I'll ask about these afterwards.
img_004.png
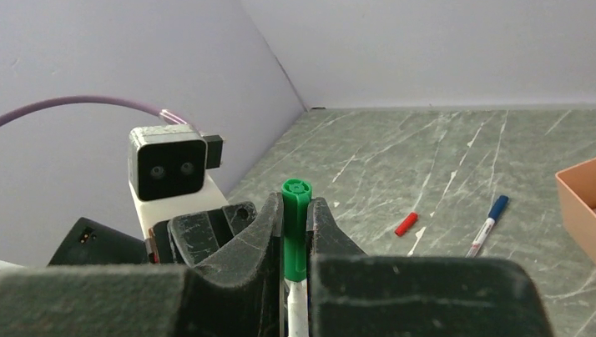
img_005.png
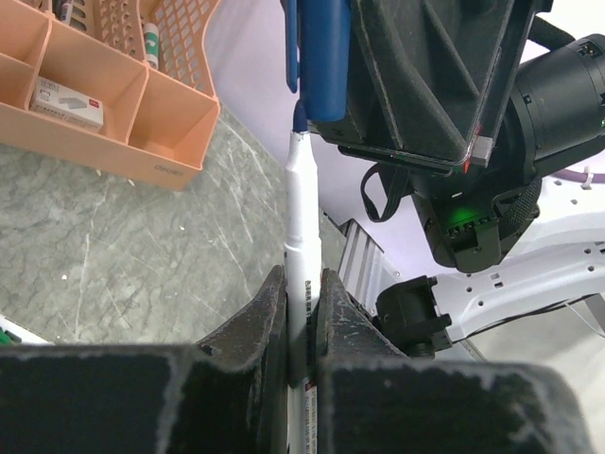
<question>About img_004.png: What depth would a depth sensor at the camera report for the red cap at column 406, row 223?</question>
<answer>53.3 centimeters</answer>
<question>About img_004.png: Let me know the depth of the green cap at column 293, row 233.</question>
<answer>10.2 centimeters</answer>
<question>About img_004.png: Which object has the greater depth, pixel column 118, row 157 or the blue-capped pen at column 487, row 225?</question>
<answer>pixel column 118, row 157</answer>
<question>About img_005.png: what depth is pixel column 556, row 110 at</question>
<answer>20.9 centimeters</answer>
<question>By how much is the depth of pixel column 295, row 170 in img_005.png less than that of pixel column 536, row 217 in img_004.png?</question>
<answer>34.7 centimeters</answer>
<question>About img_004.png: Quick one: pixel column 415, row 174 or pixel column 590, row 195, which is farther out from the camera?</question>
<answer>pixel column 415, row 174</answer>
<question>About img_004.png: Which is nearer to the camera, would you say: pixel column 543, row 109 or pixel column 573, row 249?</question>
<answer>pixel column 573, row 249</answer>
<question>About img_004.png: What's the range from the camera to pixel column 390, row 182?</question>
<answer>62.7 centimeters</answer>
